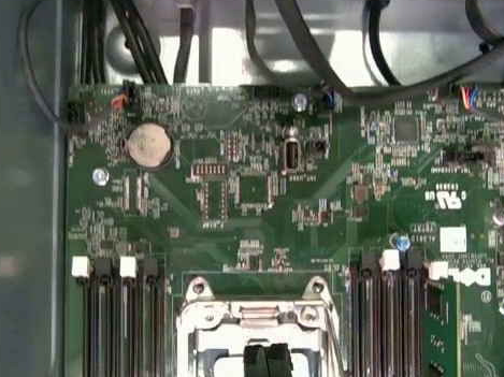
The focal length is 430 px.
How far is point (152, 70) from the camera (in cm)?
21.7
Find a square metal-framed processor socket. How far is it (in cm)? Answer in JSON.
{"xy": [262, 312], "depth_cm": 19.7}
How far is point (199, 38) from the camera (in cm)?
22.3
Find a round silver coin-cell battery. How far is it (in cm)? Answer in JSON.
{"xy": [148, 144], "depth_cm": 19.8}
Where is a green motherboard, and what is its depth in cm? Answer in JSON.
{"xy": [252, 192], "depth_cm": 20.5}
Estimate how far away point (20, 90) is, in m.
0.165
